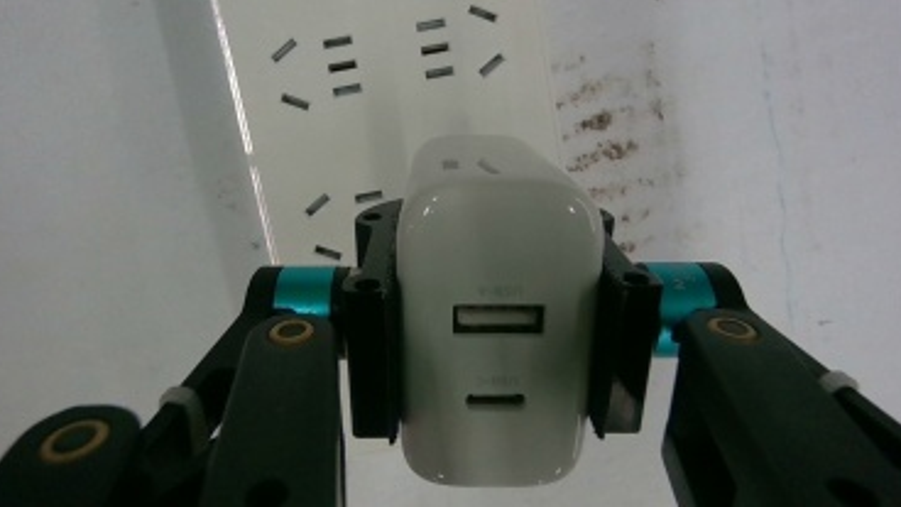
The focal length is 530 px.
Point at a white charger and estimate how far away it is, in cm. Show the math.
Pixel: (500, 229)
Endpoints: (403, 306), (591, 317)
Span in the image = √((591 − 403)² + (317 − 306)²) = 188 px
Real span ≈ 2.8 cm
Depth = focal length × real span ÷ span in the image = 530 × 2.8 ÷ 188 = 7.9 cm
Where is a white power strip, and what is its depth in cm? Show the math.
Pixel: (378, 15)
Endpoints: (236, 98), (543, 52)
Span in the image = √((543 − 236)² + (98 − 52)²) = 310 px
Real span ≈ 8.4 cm
Depth = focal length × real span ÷ span in the image = 530 × 8.4 ÷ 310 = 14.4 cm
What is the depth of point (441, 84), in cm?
14.5
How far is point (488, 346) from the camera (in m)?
0.08
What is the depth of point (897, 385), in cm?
19.8
